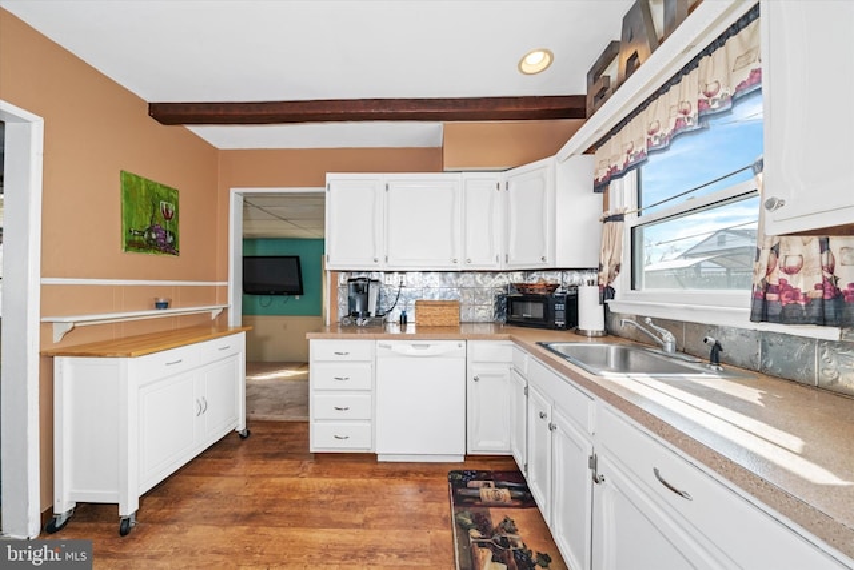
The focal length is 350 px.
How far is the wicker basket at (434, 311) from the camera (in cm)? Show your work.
Endpoints: (414, 313), (460, 313)
Physical size ≈ 34.9 cm
Apparent size = 460 - 414 = 46 px
Distance = focal length × physical size / apparent size = 350 × 34.9 / 46 = 265.5 cm
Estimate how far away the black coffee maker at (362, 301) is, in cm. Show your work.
Endpoints: (363, 277), (363, 319)
Physical size ≈ 33.7 cm
Apparent size = 319 - 277 = 42 px
Distance = focal length × physical size / apparent size = 350 × 33.7 / 42 = 280.8 cm
